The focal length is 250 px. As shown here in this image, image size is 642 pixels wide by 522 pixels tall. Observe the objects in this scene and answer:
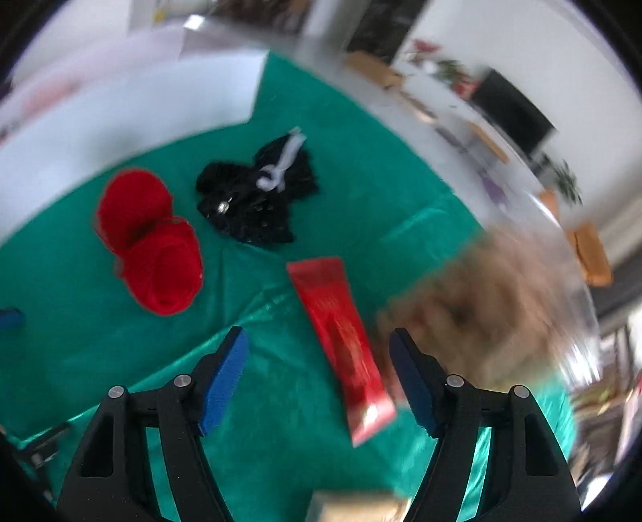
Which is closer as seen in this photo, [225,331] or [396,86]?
[225,331]

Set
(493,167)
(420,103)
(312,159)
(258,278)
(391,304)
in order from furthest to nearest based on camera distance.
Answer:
(420,103)
(493,167)
(312,159)
(391,304)
(258,278)

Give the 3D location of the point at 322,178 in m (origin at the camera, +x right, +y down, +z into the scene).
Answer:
(0.005, -0.091, 0.250)

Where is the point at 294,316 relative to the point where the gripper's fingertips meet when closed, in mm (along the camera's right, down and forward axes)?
(-17, -1, 42)

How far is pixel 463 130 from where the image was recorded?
1912 mm

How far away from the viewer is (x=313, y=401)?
5.78 inches

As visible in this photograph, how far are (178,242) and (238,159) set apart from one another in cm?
14.7

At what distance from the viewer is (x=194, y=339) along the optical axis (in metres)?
0.140

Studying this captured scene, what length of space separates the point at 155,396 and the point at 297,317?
0.385 feet

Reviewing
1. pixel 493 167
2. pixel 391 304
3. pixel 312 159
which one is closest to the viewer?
pixel 391 304

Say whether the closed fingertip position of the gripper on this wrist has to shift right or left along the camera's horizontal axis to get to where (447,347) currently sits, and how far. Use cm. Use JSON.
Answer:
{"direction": "right", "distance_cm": 7.9}

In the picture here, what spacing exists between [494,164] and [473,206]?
2.749 ft

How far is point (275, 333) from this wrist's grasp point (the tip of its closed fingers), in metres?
0.045

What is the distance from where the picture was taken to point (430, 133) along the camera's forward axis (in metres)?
1.944

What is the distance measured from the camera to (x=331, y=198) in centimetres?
24.0

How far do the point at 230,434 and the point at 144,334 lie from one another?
0.084m

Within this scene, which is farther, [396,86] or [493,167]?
[396,86]

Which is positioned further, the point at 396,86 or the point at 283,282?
the point at 396,86

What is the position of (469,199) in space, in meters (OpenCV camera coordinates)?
(1.144, -0.495, 1.576)

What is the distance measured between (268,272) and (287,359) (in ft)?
0.212

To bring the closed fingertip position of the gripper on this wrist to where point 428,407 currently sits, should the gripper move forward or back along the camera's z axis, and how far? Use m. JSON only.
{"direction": "back", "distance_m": 0.064}

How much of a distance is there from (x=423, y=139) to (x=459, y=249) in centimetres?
198.1

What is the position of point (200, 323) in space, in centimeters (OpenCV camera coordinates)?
(-7.7, 3.8, 14.7)

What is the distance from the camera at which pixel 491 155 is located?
1.812 meters

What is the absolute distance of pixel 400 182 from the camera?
29.9 centimetres

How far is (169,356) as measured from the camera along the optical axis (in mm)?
129

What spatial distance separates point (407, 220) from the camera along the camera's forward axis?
0.266m
